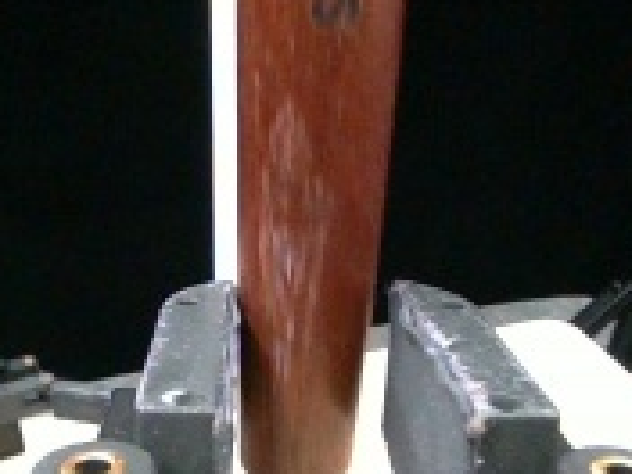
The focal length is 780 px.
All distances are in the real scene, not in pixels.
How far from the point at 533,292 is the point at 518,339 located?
0.832 metres

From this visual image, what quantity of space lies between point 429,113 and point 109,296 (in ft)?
1.815

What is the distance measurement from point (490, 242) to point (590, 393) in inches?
30.65

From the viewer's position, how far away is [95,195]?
41.09 inches

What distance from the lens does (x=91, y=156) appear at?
1.018 m

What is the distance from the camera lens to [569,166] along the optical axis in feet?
4.446

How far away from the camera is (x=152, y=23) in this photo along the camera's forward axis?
38.09 inches

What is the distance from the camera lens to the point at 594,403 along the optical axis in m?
0.593

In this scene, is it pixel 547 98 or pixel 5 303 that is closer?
pixel 5 303

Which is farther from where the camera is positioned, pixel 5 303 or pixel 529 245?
pixel 529 245

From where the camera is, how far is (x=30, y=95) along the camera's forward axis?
0.957 m

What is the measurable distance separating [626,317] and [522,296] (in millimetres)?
179

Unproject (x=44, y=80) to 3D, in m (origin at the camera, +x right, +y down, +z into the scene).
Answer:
(-0.339, -0.195, 0.956)

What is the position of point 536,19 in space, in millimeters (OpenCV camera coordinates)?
(319, -316, 1203)

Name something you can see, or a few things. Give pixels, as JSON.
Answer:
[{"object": "reddish-brown wooden handle", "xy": [314, 163]}]

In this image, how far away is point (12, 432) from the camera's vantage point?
1.439ft

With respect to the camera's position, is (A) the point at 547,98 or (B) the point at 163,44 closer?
(B) the point at 163,44

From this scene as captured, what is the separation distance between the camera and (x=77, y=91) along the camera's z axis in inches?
38.33
